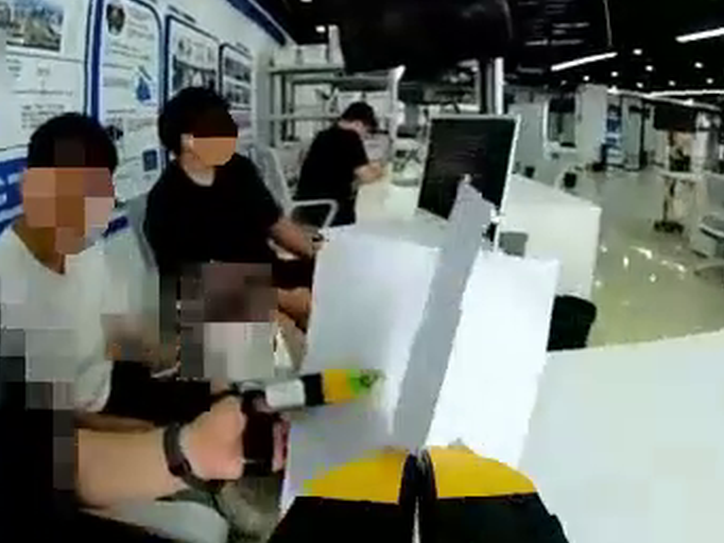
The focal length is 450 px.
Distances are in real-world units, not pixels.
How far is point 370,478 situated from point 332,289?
0.287 meters

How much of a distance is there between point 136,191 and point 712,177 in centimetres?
398.8

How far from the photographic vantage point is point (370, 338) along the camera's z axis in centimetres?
35.3

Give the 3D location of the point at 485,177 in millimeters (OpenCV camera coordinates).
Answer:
(221, -171, 772)

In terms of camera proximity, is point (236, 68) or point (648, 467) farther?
point (236, 68)

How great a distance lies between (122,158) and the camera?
1.891m

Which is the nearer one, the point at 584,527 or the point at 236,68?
the point at 584,527

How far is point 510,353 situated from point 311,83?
15.908ft

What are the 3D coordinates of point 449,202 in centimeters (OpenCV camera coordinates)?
(17.7, -14.1, 89.4)

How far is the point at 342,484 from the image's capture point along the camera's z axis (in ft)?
0.302

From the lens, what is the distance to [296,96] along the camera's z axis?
15.287 ft

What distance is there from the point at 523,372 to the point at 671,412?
38.5 centimetres

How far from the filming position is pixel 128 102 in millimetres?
1895

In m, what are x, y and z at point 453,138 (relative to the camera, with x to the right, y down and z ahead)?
(0.188, -0.278, 0.892)

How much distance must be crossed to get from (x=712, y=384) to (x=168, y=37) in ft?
9.428

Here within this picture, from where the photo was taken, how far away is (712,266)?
300.7 centimetres

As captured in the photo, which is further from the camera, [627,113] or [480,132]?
[627,113]

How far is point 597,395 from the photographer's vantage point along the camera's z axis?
0.565m

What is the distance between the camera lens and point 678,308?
8.599ft

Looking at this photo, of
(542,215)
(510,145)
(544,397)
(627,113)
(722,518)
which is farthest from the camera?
(627,113)

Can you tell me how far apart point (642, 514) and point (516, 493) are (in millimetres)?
419

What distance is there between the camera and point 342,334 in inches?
14.52

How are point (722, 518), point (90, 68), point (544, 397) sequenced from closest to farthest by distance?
point (722, 518), point (544, 397), point (90, 68)
